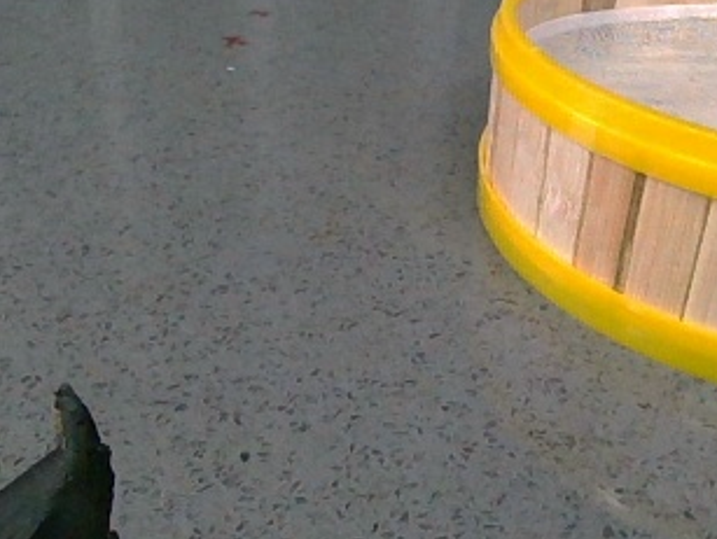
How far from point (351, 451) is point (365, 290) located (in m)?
0.068

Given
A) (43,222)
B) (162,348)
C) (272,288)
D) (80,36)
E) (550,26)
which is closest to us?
(162,348)

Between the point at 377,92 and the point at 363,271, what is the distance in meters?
0.151

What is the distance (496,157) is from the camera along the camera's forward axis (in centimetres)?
29.2

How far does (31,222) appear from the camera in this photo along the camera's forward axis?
0.305 metres

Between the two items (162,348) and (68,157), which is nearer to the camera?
(162,348)

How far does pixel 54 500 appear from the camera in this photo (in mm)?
86

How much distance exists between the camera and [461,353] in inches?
9.78

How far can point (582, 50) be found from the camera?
359mm

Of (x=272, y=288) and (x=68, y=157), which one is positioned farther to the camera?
(x=68, y=157)

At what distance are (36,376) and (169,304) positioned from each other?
4.3 cm

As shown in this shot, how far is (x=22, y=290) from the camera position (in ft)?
0.891

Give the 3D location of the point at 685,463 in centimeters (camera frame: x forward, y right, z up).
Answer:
(21.4, 7.6, -4.5)

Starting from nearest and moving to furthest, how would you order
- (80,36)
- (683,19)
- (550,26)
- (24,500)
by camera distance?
(24,500) < (550,26) < (683,19) < (80,36)

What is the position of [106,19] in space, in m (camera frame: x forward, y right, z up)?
(0.489, -0.130, 0.129)

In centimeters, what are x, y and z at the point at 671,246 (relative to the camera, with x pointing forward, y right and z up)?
(23.0, 7.9, 0.6)

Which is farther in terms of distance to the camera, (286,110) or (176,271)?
(286,110)

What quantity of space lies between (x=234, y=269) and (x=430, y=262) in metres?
0.060

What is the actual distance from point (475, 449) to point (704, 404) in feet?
0.205

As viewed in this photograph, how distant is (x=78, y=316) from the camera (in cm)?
26.2

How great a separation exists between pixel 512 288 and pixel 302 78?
0.615 ft

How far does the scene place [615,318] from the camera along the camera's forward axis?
24.9cm

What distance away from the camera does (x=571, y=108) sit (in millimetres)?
240
